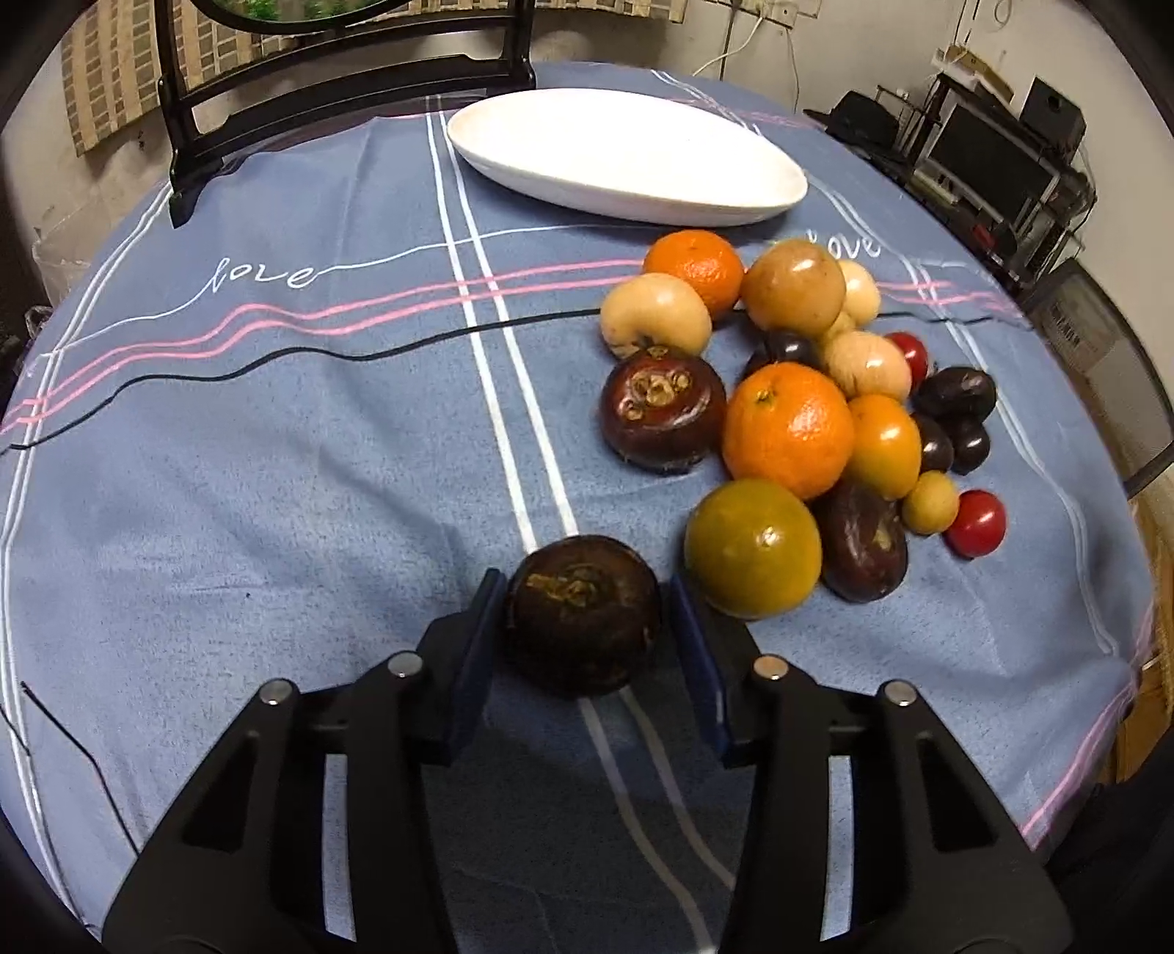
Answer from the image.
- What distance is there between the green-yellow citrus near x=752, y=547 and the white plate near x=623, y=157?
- 30.4 centimetres
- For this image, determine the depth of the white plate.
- 27.9 centimetres
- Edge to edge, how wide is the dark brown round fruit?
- 3.9 centimetres
